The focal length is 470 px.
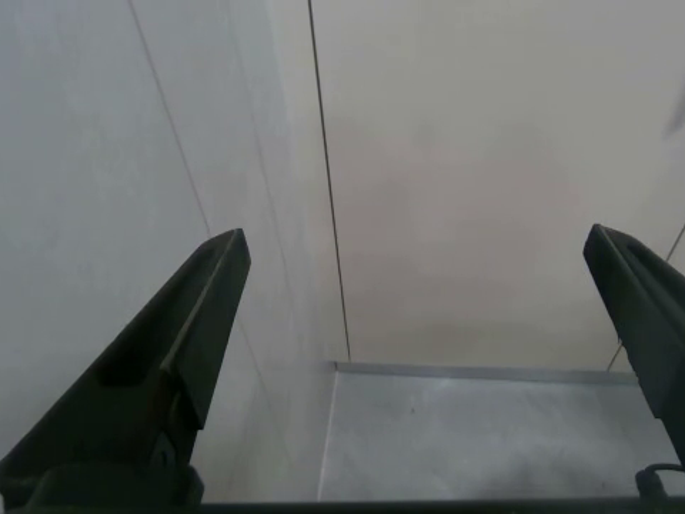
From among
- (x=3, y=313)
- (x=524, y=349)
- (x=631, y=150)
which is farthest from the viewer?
(x=524, y=349)

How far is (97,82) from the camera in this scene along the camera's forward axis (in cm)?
19.6

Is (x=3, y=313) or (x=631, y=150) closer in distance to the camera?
(x=3, y=313)

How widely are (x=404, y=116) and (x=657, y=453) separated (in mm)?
704

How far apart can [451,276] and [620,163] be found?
0.219m

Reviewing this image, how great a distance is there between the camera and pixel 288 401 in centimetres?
51.7

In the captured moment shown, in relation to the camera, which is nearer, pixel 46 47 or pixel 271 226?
pixel 46 47

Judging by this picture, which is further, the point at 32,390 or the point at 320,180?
the point at 320,180

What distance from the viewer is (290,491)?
0.533 metres

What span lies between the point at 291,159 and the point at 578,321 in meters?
0.417

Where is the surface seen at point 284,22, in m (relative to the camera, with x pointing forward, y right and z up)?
(0.405, -0.049, 0.201)

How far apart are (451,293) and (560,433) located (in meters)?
0.381

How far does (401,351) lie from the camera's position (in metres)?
0.682

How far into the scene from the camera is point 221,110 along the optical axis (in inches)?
12.48

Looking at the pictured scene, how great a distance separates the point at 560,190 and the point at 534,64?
5.32 inches

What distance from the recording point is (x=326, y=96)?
0.425m

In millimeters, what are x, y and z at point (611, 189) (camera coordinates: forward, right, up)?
(446, 272, 69)

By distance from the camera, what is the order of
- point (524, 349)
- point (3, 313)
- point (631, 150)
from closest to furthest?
1. point (3, 313)
2. point (631, 150)
3. point (524, 349)

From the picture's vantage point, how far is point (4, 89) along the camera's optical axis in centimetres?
15.5

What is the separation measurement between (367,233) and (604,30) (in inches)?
11.61

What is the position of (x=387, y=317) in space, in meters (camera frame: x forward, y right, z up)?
(0.628, 0.062, -0.082)

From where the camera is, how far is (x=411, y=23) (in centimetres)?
37.2

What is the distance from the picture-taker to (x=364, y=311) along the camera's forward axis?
636 millimetres
